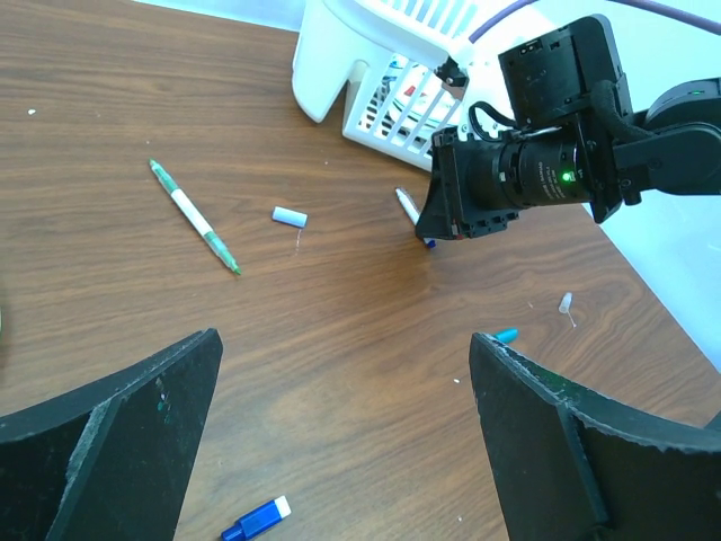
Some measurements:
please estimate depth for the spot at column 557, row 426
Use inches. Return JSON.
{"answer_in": 3}
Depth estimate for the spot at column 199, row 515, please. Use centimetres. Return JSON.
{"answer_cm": 25}
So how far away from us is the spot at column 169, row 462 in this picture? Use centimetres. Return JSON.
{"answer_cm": 11}
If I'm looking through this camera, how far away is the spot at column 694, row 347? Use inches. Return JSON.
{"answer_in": 24}
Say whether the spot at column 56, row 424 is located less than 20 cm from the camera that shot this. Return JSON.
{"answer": true}
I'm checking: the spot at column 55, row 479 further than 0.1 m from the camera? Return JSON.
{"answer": false}
